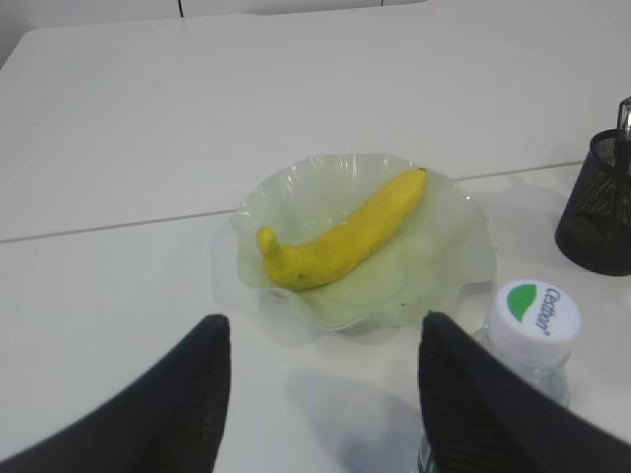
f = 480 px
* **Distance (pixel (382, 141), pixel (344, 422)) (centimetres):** 36.8
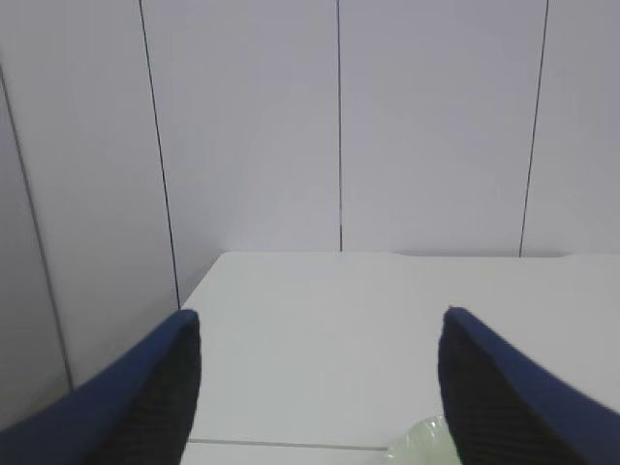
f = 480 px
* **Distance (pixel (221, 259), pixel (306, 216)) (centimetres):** 22.0
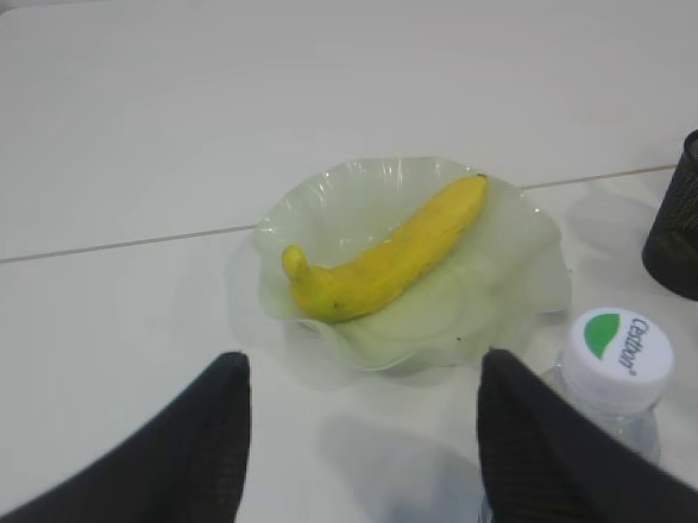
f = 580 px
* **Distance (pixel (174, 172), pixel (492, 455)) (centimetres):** 51.6
